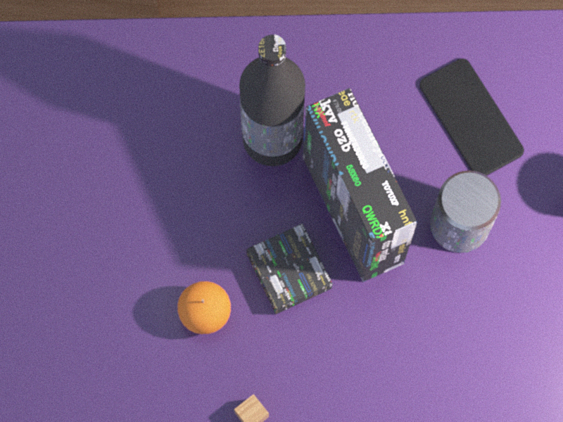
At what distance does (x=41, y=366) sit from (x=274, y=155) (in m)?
0.383

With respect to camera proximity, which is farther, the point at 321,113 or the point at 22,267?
the point at 22,267

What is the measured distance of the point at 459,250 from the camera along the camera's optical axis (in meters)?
1.963

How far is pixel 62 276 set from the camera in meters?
1.967

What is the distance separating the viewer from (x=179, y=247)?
77.84 inches

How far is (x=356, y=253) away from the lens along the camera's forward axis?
1922 mm

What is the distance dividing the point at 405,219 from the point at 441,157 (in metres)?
0.242

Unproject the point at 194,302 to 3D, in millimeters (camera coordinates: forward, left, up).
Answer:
(1899, 103, -108)

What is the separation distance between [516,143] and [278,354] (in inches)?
15.78

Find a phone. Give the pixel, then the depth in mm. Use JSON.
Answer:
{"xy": [471, 117], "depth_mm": 2018}

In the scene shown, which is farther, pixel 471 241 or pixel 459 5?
pixel 459 5

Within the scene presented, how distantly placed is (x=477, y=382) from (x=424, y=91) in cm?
37.6

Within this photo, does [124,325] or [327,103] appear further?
[124,325]

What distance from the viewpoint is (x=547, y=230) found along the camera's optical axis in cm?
198.5

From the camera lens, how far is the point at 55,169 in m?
2.005

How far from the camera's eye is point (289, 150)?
6.457ft

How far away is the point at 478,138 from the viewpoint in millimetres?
2010

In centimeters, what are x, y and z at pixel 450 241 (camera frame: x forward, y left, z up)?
(193.8, -20.4, -3.7)
